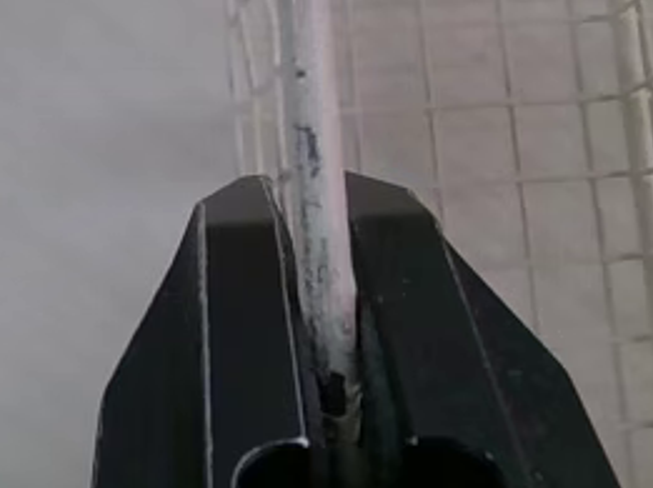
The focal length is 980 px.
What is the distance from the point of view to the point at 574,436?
67 millimetres

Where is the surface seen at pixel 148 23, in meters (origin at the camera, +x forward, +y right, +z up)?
(0.174, -0.033, 0.041)

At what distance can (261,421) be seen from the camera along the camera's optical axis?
63 mm

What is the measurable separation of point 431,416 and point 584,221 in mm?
129

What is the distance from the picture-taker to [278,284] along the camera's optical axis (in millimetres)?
71

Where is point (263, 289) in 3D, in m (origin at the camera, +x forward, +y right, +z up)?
(0.071, -0.005, -0.003)

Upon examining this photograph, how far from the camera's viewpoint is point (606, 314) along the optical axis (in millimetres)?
186

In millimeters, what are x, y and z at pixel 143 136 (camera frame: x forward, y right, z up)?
(172, -33, 20)

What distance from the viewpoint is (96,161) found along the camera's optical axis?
17.0 centimetres

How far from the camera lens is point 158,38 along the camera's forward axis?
17.4cm

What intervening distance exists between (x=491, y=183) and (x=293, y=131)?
117mm

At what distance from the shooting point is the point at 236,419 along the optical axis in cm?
6.3

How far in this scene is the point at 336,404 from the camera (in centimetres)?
7.3

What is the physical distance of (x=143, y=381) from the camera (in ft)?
0.22
